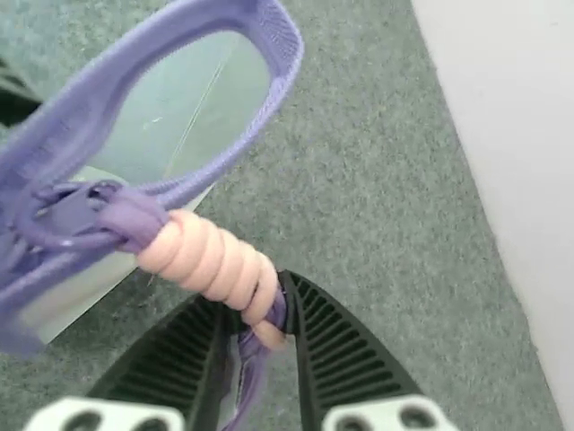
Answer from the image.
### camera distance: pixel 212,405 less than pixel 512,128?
Yep

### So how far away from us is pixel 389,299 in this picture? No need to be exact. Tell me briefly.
Somewhere near 16 in.

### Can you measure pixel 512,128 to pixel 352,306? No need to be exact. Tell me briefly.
About 10 in, straight-line.

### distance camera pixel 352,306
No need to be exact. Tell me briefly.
I'd say 15 in.

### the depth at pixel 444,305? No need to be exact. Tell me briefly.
Pixel 444,305 sits about 17 in away.

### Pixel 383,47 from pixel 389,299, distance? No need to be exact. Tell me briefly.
It comes to 11 in.

